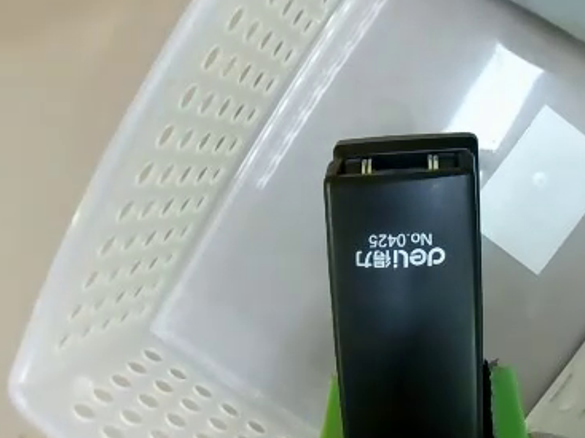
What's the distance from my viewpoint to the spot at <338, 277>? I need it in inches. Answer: 4.1 in or so.
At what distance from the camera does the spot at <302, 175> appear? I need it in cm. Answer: About 20.9 cm.
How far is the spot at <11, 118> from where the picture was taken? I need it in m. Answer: Estimated at 0.238 m.
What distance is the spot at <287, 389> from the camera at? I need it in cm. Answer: That's 21.8 cm.
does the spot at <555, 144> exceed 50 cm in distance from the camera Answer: no
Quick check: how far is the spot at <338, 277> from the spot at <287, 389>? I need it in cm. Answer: ~12.7 cm
